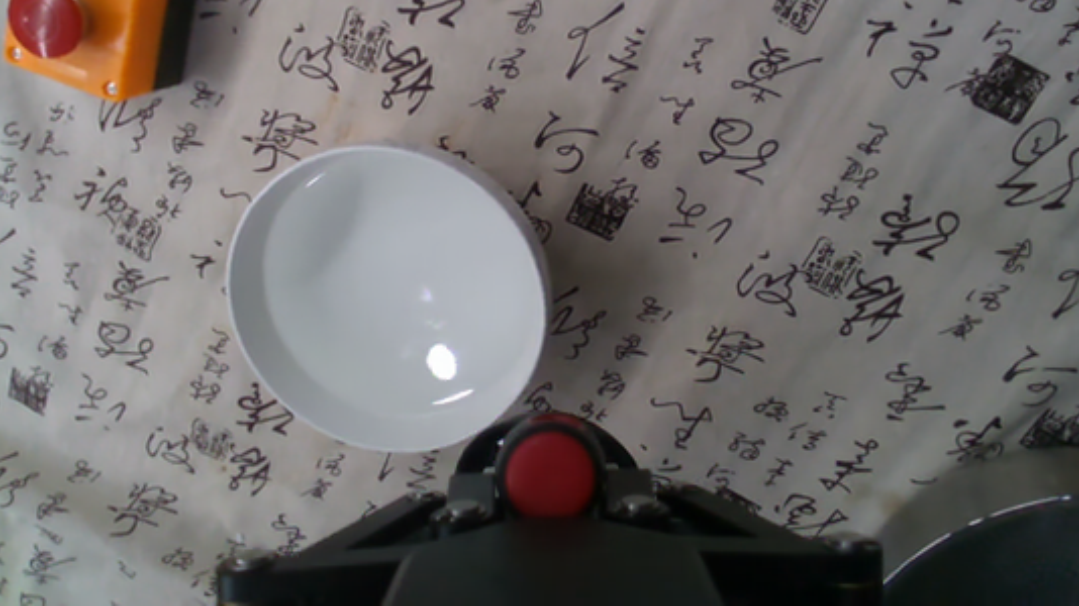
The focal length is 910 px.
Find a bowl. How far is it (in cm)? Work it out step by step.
Position in the image: (393, 299)
Opposite edges: (387, 146), (387, 451)
Apparent size = 451 - 146 = 305 px
Physical size ≈ 17.8 cm
Distance from the camera = focal length * physical size / apparent size = 910 * 17.8 / 305 = 53.1 cm
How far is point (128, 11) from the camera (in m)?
0.494
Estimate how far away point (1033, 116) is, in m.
0.495
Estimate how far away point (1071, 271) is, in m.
0.515
